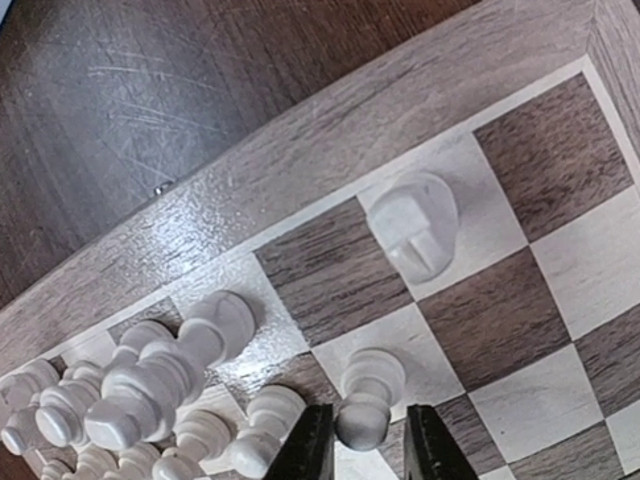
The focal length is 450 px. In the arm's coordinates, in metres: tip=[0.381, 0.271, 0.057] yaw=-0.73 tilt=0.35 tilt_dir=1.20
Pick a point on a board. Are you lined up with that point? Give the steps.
Board: at (582, 352)
Going straight down, the gripper lands at: (369, 427)
Offset right in the image ≈ 0.054 m
Offset up in the image ≈ 0.010 m
Image right, in the arm's axes = (cos(yaw), sin(yaw)) = (cos(-0.73), sin(-0.73)) = (0.745, -0.667)
Image up, in the arm's axes = (-sin(yaw), cos(yaw)) = (0.667, 0.745)
Move = offset right × image right + offset up × image up = 0.054 × (0.745, -0.667) + 0.010 × (0.667, 0.745) = (0.047, -0.029) m
Target = tip + move = (0.381, 0.271) + (0.047, -0.029) = (0.428, 0.242) m
Distance to move = √(0.047² + (-0.029)²) = 0.055 m
Lined up (within 0.02 m)? 0.055 ≥ 0.02, so no
